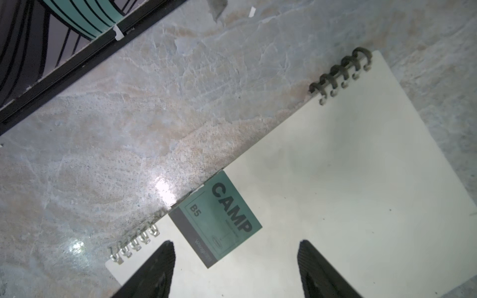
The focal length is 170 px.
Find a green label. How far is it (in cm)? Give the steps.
Position in the image: (214, 218)
Endpoints: (195, 192), (236, 247)
Size in the image = √((236 − 195)² + (247 − 192)²) = 69 px
Actual size ≈ 5.8 cm
Distance = focal length × actual size / size in the image = 170 × 5.8 / 69 = 14.3 cm
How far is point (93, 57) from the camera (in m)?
0.15
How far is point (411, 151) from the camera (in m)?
0.14
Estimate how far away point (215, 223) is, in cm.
14.6
